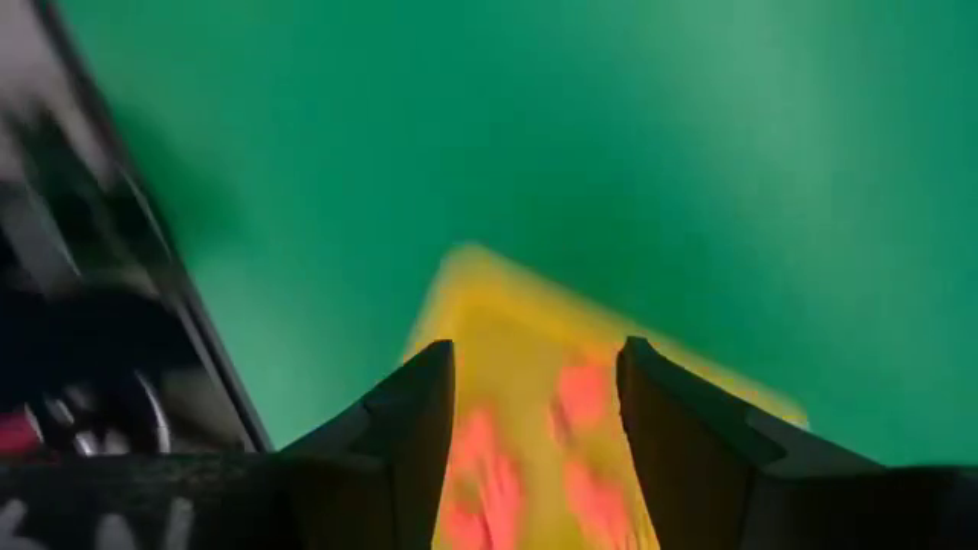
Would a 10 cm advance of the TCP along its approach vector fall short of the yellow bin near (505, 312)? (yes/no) no
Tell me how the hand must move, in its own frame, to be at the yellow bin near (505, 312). left 0.5 cm, down 2.7 cm, forward 8.5 cm
